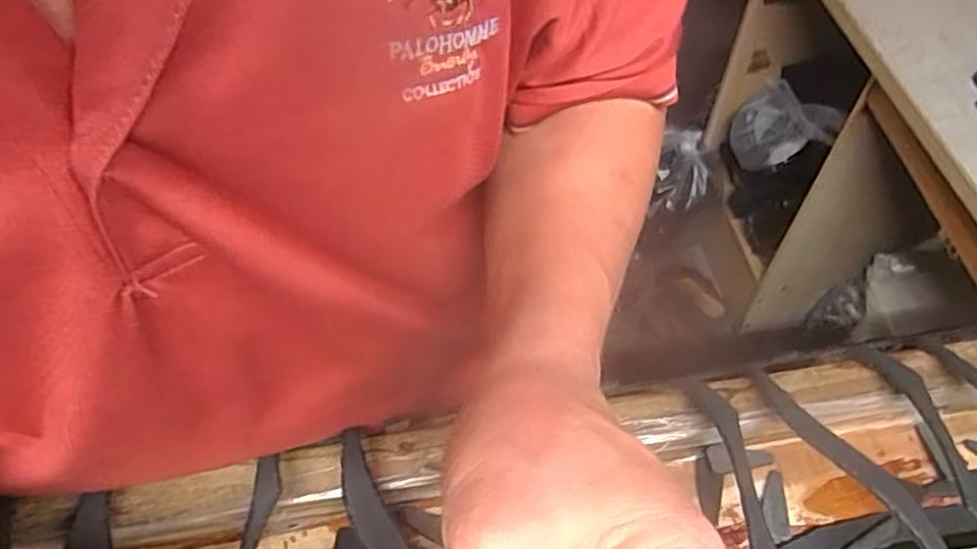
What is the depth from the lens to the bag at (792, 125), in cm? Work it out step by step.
Edge pixels: (733, 160), (842, 112)
Actual span across the view ≈ 22.8 cm
Span in the image = √((842 − 733)² + (160 − 112)²) = 119 px
Focal length ≈ 700 px
Depth = focal length × actual span ÷ span in the image = 700 × 22.8 ÷ 119 = 134.1 cm
